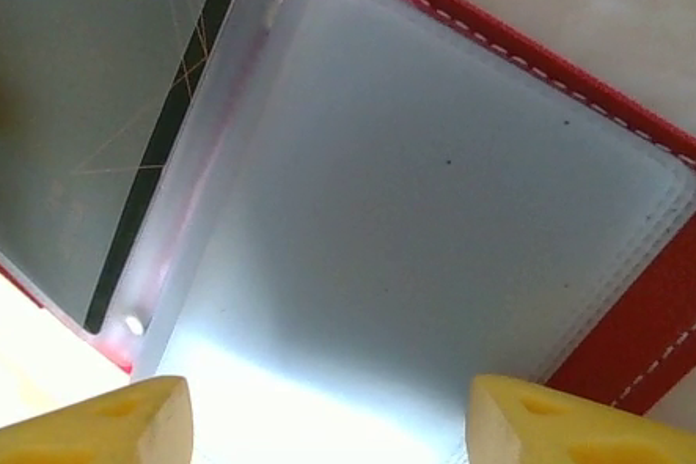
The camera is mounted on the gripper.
(1) pointing at the black credit card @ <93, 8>: required horizontal and vertical move
Solution: 40 mm left and 52 mm up
(2) Sighting down the gripper, is the card holder @ <404, 205> within 10 mm of that line? True or false?
Solution: False
(3) Would moving the gripper 50 mm in its pointing direction leave it still before the black credit card? True or false?
Solution: False
